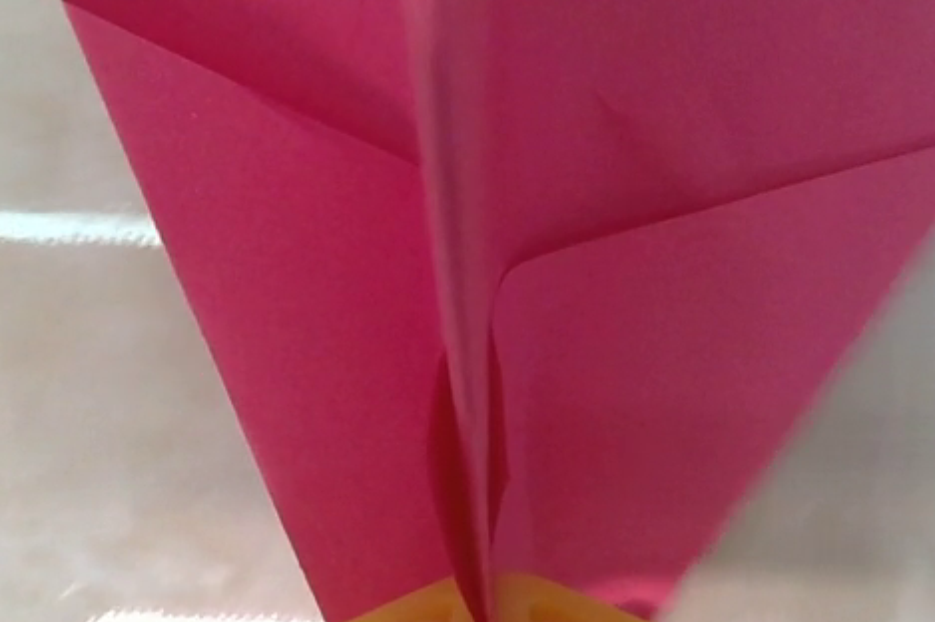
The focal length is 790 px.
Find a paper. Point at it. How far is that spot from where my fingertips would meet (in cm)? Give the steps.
Where the fingertips would meet: pixel (496, 613), depth ~ 9.3 cm
Paper: pixel (541, 144), depth ~ 9.1 cm
Ahead = object depth - fingertip depth = 9.1 - 9.3 = -0.2 cm
Right of the fingertips ~ 0.5 cm
Down from the fingertips ~ -5.5 cm
Total distance = sqrt(ahead**2 + right**2 + down**2) = sqrt((-0.2)**2 + 0.5**2 + (-5.5)**2) = 5.5 cm
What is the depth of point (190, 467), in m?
0.100
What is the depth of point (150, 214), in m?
0.094
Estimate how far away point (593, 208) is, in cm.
9.2
